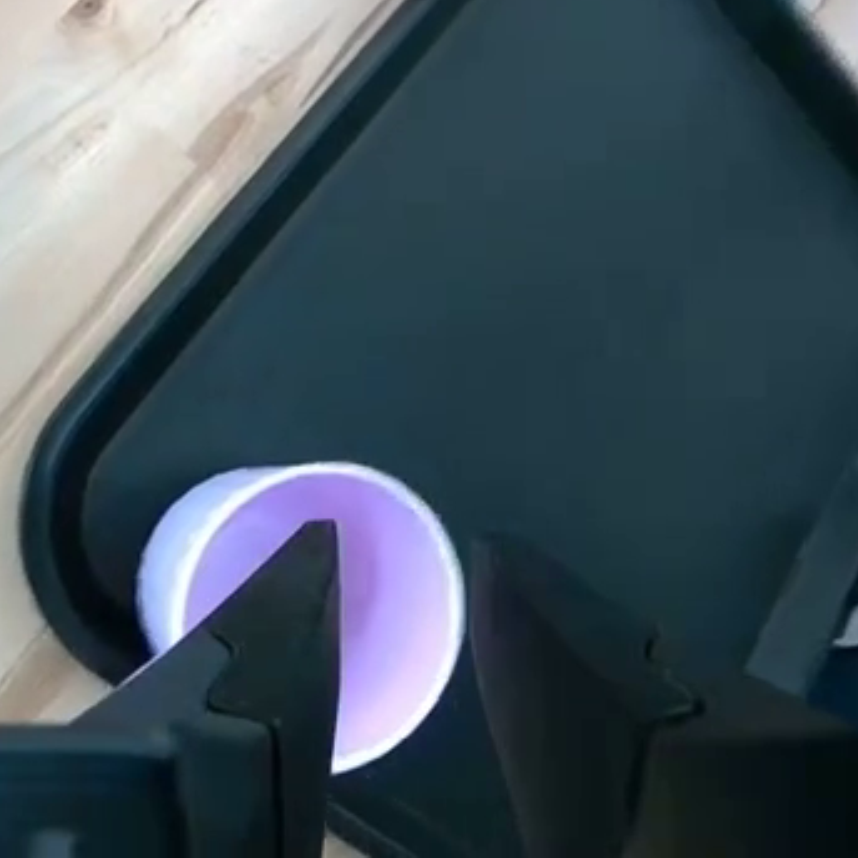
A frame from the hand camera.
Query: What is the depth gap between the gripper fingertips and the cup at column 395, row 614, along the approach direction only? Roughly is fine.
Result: ~13 centimeters.
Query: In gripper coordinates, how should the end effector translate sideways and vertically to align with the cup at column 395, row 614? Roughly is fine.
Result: 1 centimeter right, 9 centimeters down.
